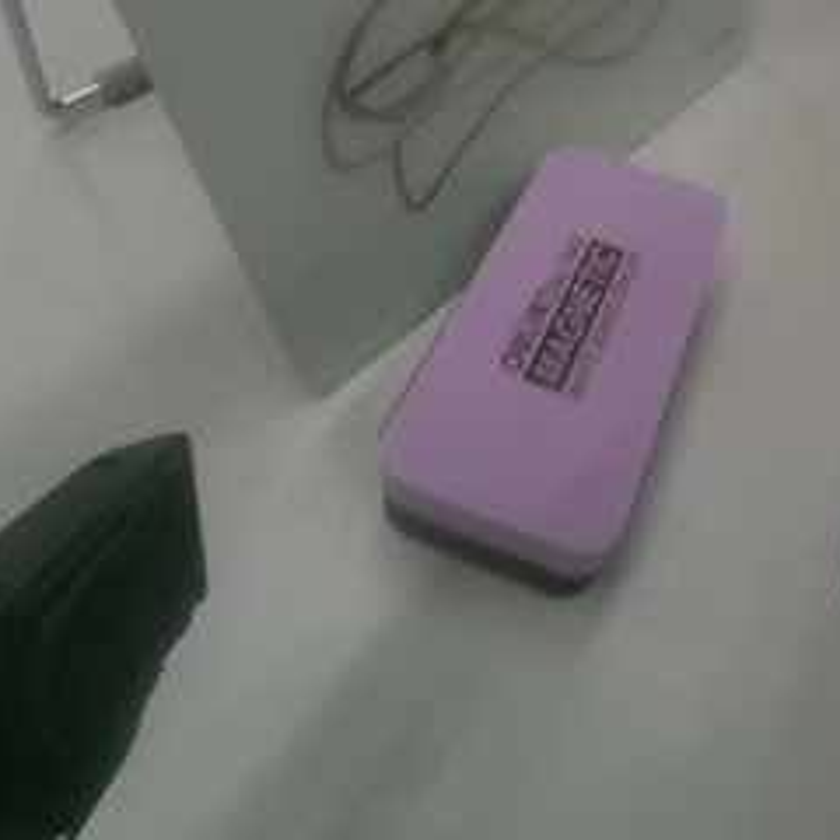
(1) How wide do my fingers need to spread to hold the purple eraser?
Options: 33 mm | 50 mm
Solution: 50 mm
